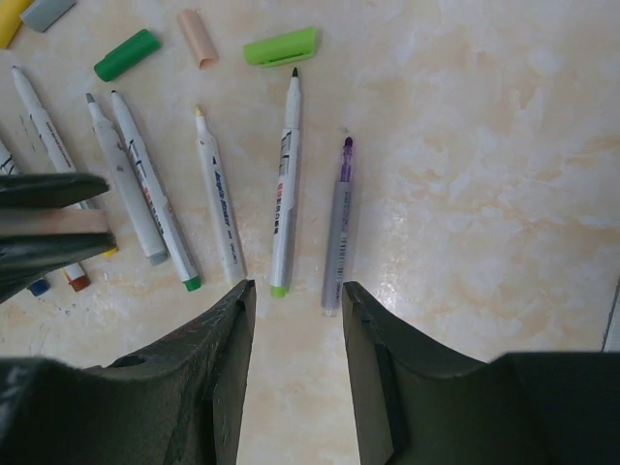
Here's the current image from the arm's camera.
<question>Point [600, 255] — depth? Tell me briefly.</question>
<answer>Measured from the camera, point [600, 255] is 21.8 cm away.</answer>
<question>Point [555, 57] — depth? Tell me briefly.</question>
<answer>Measured from the camera, point [555, 57] is 20.7 cm away.</answer>
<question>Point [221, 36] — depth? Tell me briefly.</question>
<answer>Measured from the camera, point [221, 36] is 22.2 cm away.</answer>
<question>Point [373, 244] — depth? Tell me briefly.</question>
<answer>Measured from the camera, point [373, 244] is 22.9 cm away.</answer>
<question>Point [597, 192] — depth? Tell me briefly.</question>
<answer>Measured from the camera, point [597, 192] is 21.4 cm away.</answer>
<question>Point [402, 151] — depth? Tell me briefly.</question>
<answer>Measured from the camera, point [402, 151] is 22.1 cm away.</answer>
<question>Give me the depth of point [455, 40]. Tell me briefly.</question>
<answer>Point [455, 40] has a depth from the camera of 21.1 cm.</answer>
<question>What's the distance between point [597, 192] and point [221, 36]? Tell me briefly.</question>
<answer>Point [597, 192] and point [221, 36] sit about 23.5 cm from each other.</answer>
